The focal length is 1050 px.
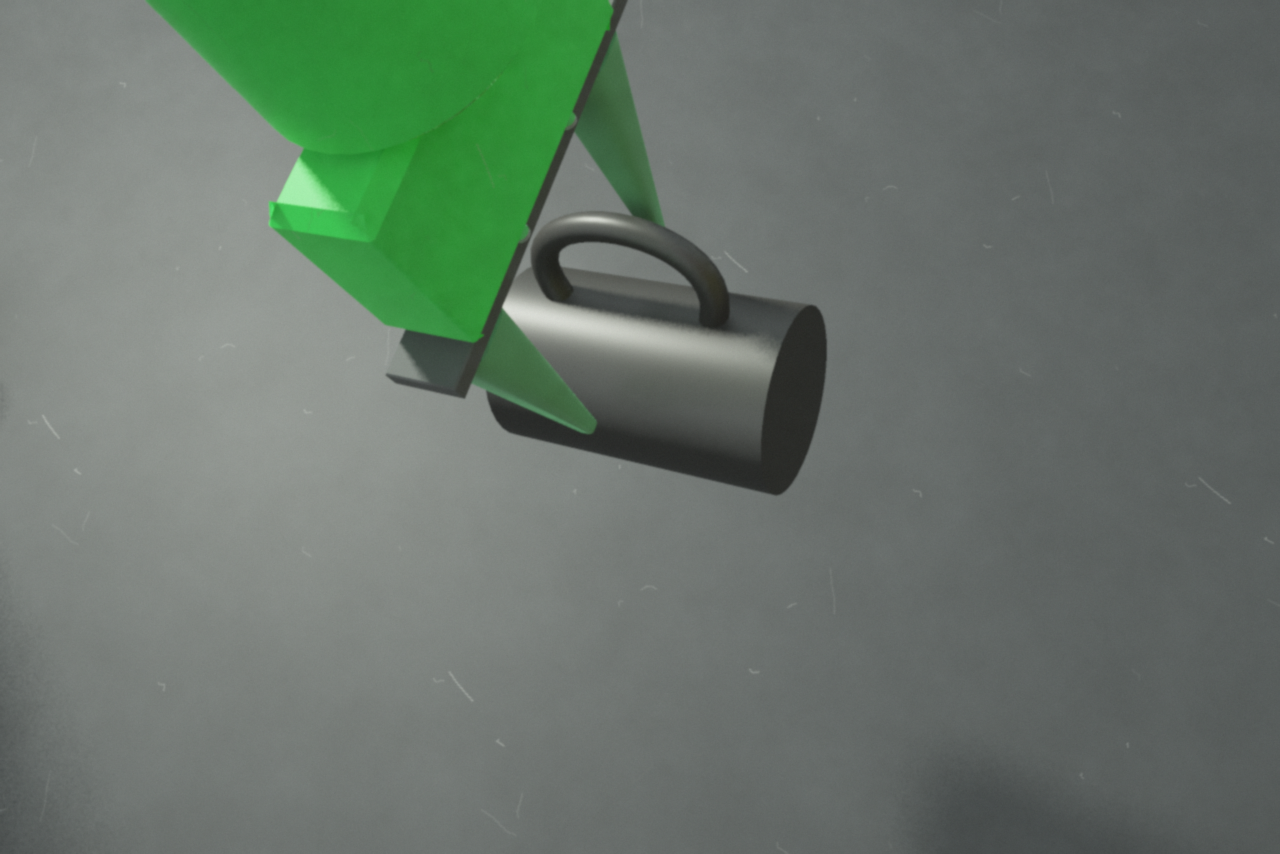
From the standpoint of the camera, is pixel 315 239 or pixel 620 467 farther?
pixel 620 467

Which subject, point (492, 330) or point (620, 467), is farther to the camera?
point (620, 467)

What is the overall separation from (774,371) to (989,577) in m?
0.329

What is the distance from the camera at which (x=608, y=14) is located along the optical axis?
27.2 centimetres

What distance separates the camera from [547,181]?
0.879 feet

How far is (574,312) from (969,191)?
0.436m

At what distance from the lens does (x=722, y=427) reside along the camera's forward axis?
336mm

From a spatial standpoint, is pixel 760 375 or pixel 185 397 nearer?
pixel 760 375

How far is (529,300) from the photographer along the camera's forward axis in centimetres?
37.0

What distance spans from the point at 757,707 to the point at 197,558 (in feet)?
1.122

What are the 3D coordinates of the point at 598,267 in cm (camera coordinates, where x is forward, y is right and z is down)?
(69.3, -2.7, -10.6)

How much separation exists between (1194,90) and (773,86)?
291 millimetres

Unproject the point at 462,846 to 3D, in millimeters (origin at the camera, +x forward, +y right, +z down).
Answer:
(556, -94, 223)

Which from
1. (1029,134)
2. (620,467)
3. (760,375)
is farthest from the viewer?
(1029,134)

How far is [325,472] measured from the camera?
0.644m

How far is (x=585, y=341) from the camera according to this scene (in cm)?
35.5

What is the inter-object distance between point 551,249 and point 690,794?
338 millimetres

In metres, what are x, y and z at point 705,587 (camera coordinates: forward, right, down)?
(0.605, 0.038, 0.093)

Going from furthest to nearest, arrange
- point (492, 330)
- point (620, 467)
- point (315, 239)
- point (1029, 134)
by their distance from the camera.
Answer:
point (1029, 134) → point (620, 467) → point (492, 330) → point (315, 239)

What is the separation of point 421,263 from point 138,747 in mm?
480

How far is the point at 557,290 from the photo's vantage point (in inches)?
14.31

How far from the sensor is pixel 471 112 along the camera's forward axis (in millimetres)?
228

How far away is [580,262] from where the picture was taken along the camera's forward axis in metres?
0.695
